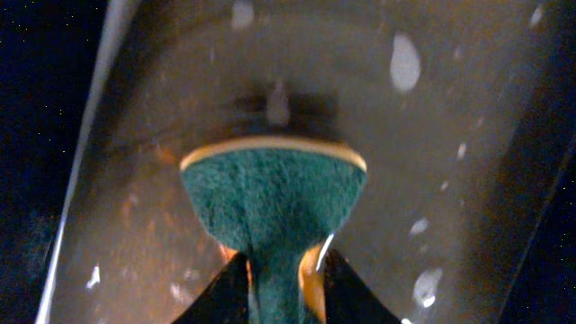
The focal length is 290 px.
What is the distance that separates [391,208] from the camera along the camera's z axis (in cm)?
11.5

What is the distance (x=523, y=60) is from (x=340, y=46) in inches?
2.68

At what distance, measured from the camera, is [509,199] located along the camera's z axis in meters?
0.113

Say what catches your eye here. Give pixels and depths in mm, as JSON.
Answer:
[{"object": "sponge", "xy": [272, 193], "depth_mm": 86}]

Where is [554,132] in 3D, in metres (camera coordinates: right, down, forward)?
(0.100, -0.011, 0.110)

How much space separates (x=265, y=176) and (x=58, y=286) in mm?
106

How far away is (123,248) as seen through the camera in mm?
118

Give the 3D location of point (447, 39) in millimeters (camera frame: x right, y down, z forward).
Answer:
(59, -46, 108)

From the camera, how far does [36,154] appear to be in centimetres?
10.0

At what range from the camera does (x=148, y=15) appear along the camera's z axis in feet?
0.352

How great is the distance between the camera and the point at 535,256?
0.115 metres

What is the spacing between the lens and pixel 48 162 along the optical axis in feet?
0.339

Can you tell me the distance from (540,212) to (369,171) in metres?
0.069

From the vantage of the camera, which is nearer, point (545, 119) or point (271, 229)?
point (271, 229)

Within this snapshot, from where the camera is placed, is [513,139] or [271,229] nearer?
[271,229]

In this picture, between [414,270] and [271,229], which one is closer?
[271,229]

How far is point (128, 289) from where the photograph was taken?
12.0 cm
